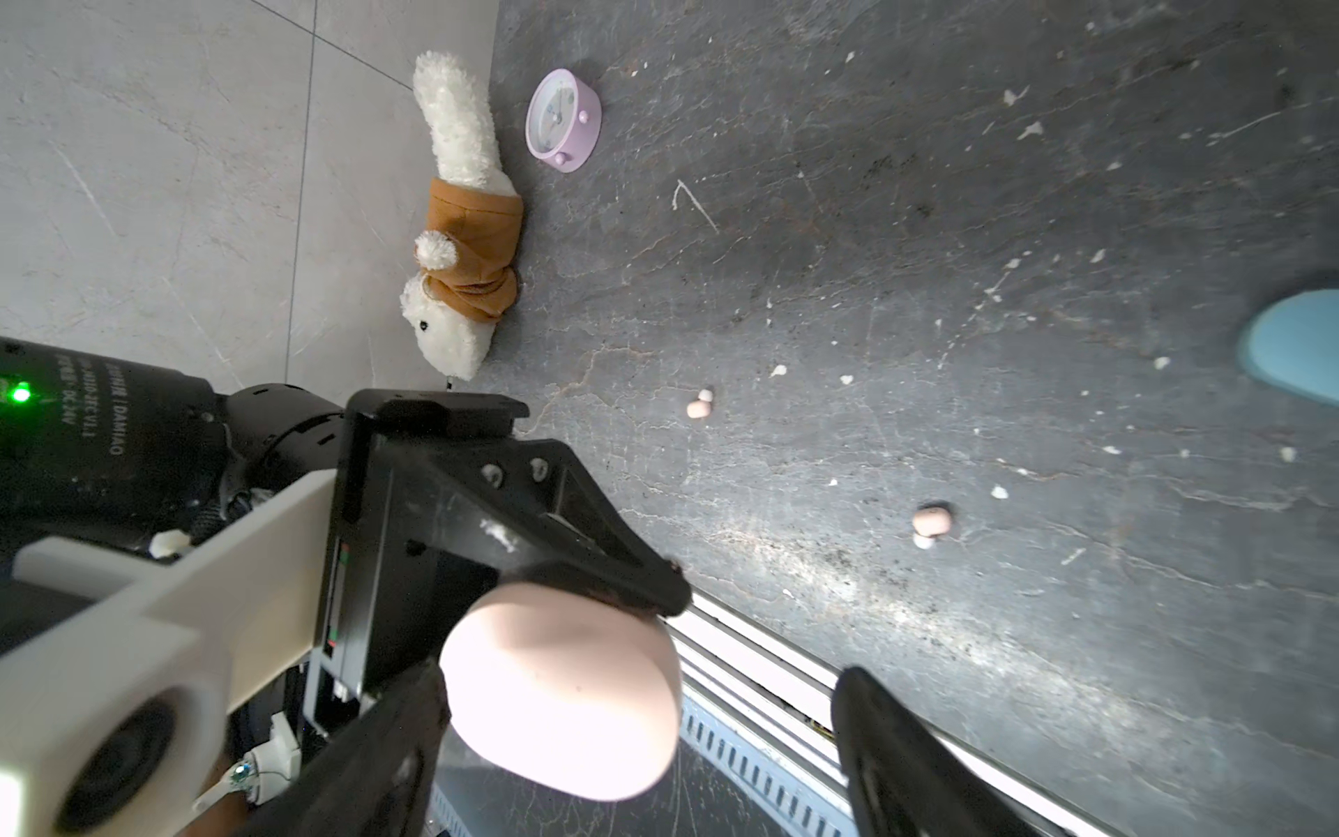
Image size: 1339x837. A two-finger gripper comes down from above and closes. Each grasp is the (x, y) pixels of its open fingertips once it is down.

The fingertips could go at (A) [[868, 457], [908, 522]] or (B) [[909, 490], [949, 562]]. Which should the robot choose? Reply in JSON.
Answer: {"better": "B", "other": "finger_hits_object"}

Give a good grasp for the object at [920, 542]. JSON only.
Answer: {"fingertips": [[900, 502], [958, 547]]}

